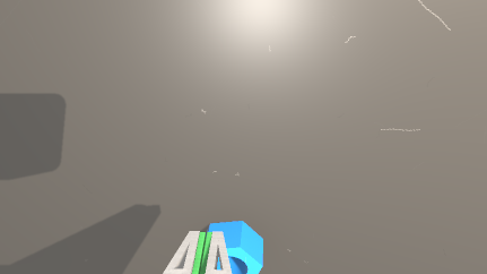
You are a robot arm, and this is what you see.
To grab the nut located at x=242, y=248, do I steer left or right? My answer: right.
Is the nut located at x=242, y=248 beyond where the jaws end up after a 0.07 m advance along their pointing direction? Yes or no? no
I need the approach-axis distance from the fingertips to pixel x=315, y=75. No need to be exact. 2 in more.
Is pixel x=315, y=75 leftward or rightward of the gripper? I'd say right.
